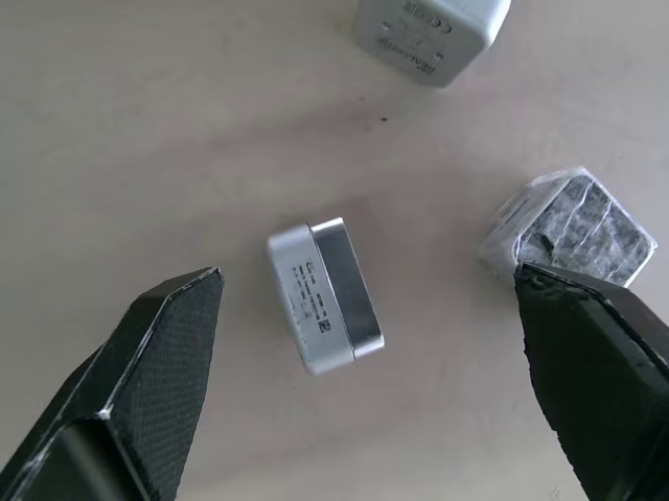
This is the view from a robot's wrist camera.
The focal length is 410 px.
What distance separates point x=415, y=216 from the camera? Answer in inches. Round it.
About 6 in.
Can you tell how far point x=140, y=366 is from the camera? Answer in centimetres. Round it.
About 6 cm.
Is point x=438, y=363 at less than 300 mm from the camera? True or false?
True.
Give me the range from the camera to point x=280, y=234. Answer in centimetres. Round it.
About 12 cm.
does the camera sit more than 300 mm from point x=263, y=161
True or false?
False.
